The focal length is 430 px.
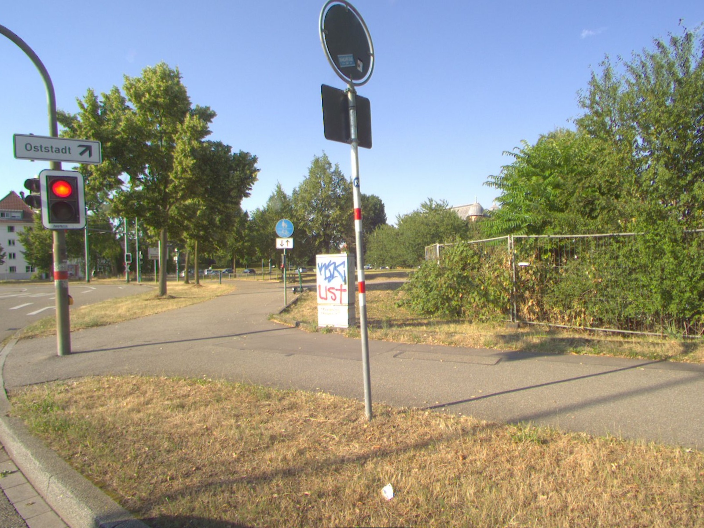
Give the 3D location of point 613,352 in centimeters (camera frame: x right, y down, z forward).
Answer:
(374, 122, 600)

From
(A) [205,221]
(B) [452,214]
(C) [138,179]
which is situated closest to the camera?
(C) [138,179]

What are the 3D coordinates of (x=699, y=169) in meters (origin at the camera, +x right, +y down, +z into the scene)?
(5.93, -1.55, 7.11)

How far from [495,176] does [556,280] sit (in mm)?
3630

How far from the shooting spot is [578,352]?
622 cm

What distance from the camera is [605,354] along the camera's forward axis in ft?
19.8

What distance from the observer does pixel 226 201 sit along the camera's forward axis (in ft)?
60.6

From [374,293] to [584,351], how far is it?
43.3 feet

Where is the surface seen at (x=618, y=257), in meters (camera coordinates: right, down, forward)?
(5.10, -0.12, 8.03)

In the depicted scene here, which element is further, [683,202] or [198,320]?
[198,320]

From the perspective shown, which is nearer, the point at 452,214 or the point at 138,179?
the point at 138,179

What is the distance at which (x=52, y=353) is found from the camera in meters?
8.18

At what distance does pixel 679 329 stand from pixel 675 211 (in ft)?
6.59

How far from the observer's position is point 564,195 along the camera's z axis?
8556 millimetres

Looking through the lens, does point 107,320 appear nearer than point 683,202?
No

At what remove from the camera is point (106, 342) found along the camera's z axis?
30.0ft

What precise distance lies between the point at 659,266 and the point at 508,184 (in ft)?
14.3

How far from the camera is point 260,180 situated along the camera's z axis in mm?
18230

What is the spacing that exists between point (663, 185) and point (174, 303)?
16.6m

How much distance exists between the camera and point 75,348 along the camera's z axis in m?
8.53

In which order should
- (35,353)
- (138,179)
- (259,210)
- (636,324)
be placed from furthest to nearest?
1. (259,210)
2. (138,179)
3. (636,324)
4. (35,353)

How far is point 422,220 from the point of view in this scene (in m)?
59.4

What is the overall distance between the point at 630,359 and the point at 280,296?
1447cm
